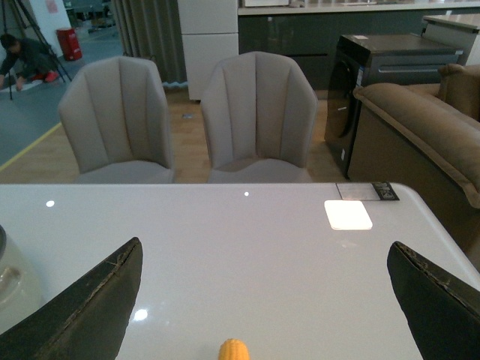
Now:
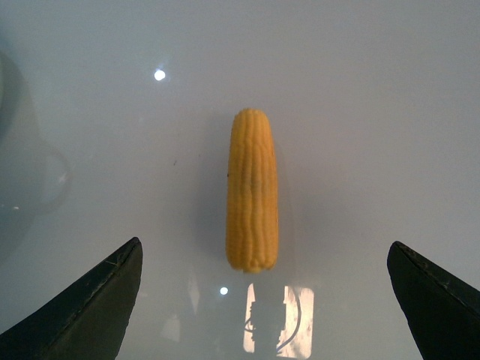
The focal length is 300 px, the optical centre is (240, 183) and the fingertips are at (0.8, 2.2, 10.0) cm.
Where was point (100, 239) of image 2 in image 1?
out of view
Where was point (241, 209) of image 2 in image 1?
out of view
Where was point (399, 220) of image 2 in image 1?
out of view
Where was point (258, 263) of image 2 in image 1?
out of view
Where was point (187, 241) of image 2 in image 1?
out of view
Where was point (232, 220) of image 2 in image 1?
out of view
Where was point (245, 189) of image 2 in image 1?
out of view
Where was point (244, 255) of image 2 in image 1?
out of view
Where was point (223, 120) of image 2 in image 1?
[211, 350]
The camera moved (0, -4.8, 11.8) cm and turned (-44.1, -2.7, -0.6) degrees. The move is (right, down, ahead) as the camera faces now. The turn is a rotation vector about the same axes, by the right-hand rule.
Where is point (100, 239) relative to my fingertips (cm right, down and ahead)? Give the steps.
Same point in image 1: out of view, so can't triangulate
Depth by eye ≈ 31.6 cm
Right of the camera = (x − centre x) × depth ÷ focal length = (100 − 240) × 31.6 ÷ 300 = -14.7 cm
Down from the camera = (y − centre y) × depth ÷ focal length = (239 − 183) × 31.6 ÷ 300 = 5.9 cm
Offset = (right, down, depth) − fingertips = (-14.7, 5.9, 31.6) − (0.8, 2.2, 10.0) = (-15.5, 3.7, 21.6) cm
Between the fingers? no
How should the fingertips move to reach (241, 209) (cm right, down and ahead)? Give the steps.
Same point in image 1: out of view, so can't triangulate
Depth by eye ≈ 26.1 cm
Right of the camera = (x − centre x) × depth ÷ focal length = (241 − 240) × 26.1 ÷ 300 = 0.1 cm
Down from the camera = (y − centre y) × depth ÷ focal length = (209 − 183) × 26.1 ÷ 300 = 2.3 cm
Offset = (right, down, depth) − fingertips = (0.1, 2.3, 26.1) − (0.8, 2.2, 10.0) = (-0.7, 0.1, 16.1) cm
Between the fingers? no
